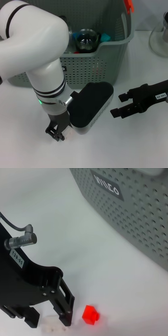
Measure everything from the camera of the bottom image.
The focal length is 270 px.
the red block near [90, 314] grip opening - 0.7 in.
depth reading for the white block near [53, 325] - 12.7 in.
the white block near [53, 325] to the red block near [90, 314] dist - 2.0 in.
